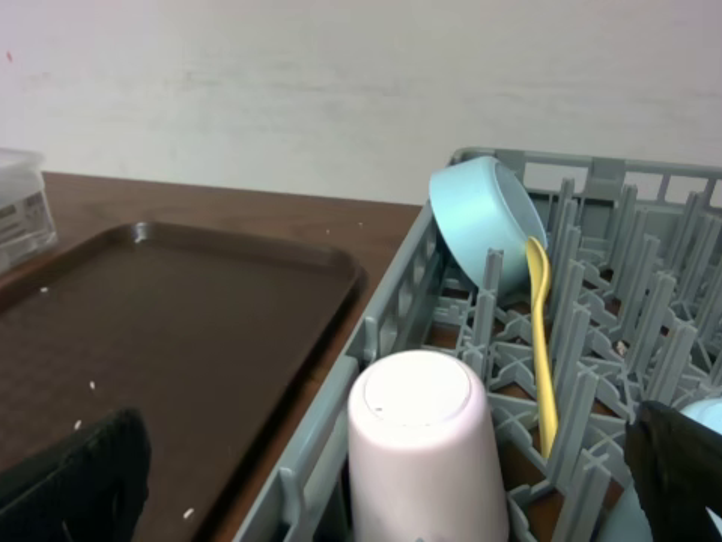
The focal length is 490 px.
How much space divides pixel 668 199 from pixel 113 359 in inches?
20.42

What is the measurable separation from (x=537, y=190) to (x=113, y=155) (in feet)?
1.945

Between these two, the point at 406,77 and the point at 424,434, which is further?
the point at 406,77

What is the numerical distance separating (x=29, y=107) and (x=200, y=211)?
341 millimetres

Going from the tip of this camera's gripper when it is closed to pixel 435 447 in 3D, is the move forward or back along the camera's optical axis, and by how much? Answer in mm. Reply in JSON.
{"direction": "forward", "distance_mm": 82}

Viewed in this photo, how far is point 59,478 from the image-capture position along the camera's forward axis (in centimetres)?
7.2

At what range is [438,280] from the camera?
39.8 centimetres

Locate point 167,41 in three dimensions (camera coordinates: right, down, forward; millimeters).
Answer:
(-241, -287, 613)

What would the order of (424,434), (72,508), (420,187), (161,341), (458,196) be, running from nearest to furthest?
(72,508) < (424,434) < (458,196) < (161,341) < (420,187)

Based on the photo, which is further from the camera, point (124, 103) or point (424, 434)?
point (124, 103)

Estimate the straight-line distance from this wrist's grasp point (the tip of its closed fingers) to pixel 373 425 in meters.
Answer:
0.093

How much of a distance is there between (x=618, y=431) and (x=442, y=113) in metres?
0.398

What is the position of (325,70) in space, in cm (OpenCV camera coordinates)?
(-4.1, -23.8, 57.7)

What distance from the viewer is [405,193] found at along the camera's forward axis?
62.2 cm

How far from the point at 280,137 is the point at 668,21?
0.447 m

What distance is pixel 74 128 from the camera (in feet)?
2.354

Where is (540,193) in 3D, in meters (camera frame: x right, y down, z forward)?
(0.186, -0.080, 0.495)

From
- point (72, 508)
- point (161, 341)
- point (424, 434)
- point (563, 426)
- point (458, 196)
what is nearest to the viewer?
point (72, 508)

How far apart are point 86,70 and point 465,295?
0.598 m

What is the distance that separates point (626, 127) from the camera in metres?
0.518

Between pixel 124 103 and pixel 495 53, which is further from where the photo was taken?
pixel 124 103

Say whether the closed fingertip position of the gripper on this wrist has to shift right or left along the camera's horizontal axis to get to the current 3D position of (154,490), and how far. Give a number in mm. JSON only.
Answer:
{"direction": "left", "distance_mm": 119}

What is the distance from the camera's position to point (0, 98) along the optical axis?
2.387 feet

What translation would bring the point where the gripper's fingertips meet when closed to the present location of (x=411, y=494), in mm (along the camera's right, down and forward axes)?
(16, 49, 86)

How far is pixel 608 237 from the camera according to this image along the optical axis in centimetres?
48.9

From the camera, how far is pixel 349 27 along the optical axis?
54.8 centimetres

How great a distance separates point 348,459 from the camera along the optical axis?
21.0cm
